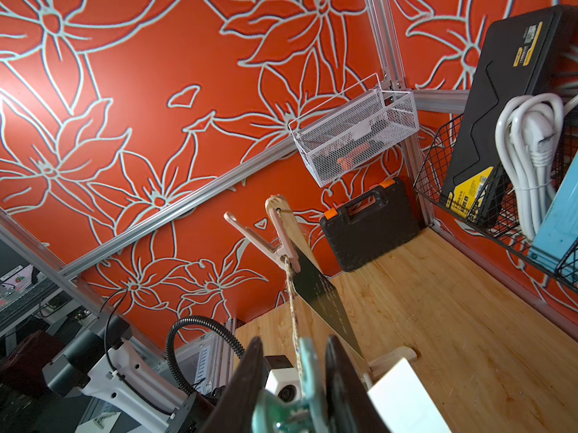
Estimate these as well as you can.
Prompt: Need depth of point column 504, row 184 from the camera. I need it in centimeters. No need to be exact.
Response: 30 cm

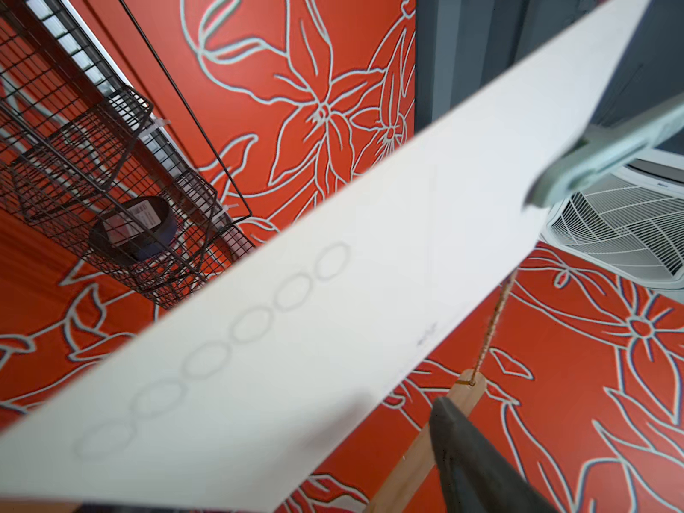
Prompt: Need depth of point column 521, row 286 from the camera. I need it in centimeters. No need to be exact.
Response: 72 cm

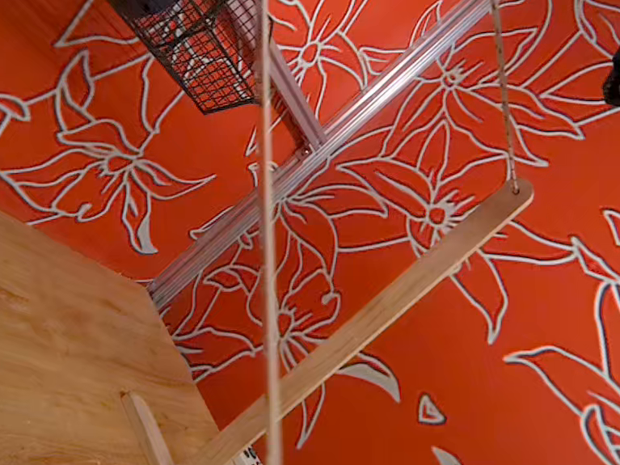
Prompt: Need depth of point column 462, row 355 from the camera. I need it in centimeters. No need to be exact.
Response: 82 cm

